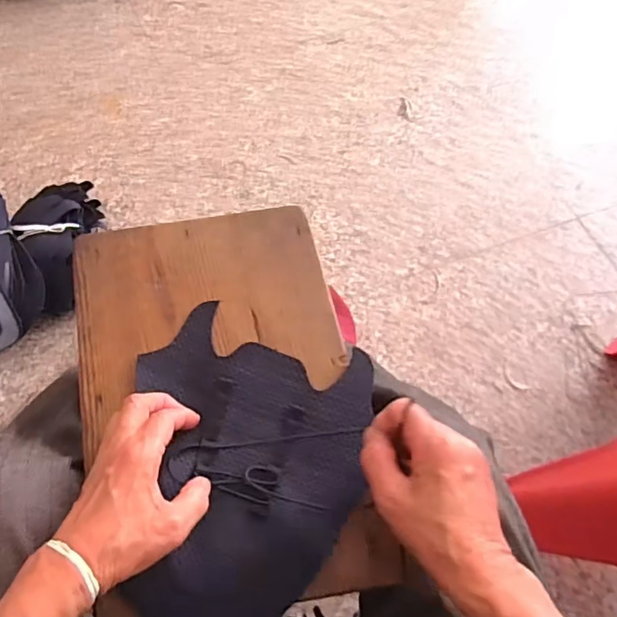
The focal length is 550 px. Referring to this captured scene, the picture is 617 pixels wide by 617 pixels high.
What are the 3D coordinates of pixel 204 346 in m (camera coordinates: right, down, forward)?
(-0.093, 0.032, 0.466)

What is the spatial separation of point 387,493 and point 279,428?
0.107 meters

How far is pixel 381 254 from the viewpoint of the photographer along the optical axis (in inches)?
39.93

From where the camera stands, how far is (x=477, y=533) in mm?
361

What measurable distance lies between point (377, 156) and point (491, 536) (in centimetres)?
85.7

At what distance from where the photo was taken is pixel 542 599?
0.355m

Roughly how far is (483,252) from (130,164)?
0.674 meters

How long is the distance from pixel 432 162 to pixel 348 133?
0.563 ft

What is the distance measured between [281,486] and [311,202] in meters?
0.699

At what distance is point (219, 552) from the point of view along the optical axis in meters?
0.405

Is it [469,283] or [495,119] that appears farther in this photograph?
[495,119]

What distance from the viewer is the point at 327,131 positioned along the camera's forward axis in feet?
3.646

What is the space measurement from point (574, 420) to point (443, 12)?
0.922 metres

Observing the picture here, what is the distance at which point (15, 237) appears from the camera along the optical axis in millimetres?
777

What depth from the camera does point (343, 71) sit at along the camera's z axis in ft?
3.889

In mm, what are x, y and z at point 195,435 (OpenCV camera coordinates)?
(-94, 101, 434)

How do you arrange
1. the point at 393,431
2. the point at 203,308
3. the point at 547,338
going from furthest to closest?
the point at 547,338 → the point at 203,308 → the point at 393,431

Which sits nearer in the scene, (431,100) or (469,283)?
(469,283)

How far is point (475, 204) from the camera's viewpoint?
1.089 meters

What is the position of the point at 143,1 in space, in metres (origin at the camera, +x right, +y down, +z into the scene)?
(-0.385, -0.714, 1.185)

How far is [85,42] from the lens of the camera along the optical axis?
43.67 inches

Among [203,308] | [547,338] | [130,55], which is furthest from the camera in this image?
[130,55]
